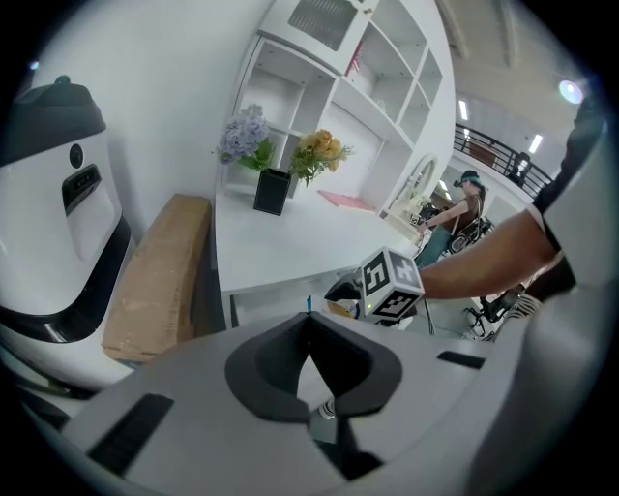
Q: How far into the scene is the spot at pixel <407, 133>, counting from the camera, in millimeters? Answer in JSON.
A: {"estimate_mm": 701}
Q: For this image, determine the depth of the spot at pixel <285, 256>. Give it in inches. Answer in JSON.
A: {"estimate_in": 12.3}
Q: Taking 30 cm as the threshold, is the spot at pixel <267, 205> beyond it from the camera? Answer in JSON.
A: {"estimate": true}
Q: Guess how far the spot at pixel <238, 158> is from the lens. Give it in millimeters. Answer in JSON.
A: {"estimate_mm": 266}
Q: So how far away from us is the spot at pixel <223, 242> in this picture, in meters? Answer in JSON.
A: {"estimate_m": 0.277}
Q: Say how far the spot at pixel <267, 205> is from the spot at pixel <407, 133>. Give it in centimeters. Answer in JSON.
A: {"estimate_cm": 102.2}
